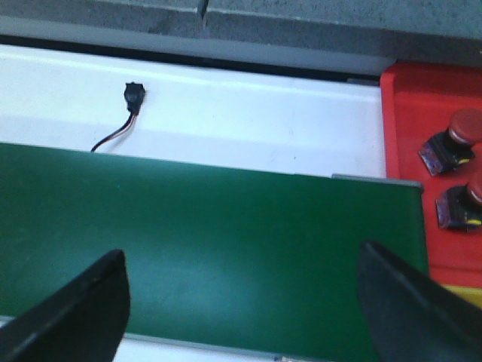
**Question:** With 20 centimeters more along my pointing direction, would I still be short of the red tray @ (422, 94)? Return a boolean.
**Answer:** true

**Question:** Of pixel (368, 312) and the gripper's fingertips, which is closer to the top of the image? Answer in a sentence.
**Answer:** The gripper's fingertips are nearer the top of the image than pixel (368, 312).

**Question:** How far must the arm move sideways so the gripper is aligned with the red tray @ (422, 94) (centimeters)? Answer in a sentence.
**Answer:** Seen from the wrist camera, the red tray @ (422, 94) is offset from the fingertips by 21.1 centimeters right.

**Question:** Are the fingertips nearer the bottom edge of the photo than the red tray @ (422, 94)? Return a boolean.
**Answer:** True.

